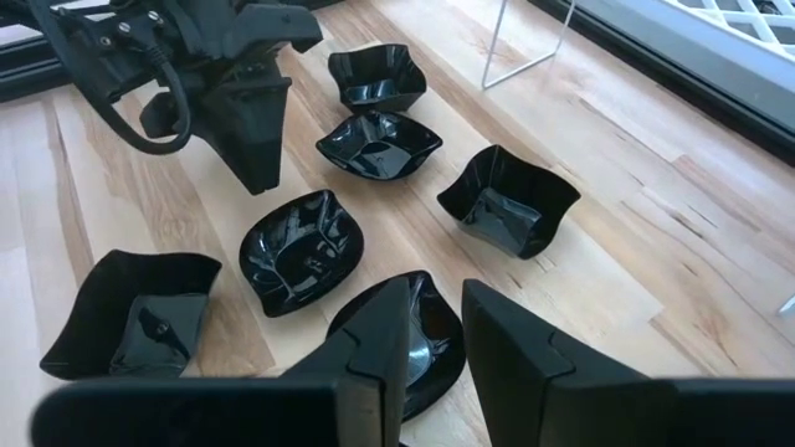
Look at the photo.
**What's the minimum gripper opening that fits around the small black dish near [302, 247]?**
The small black dish near [302, 247]: about 86 mm.

**please estimate depth for the black plate near [131, 330]**
About 252 mm.

**Distance from camera: which is greater, the small black dish near [302, 247] or the small glossy dish near [379, 78]?**
The more distant is the small glossy dish.

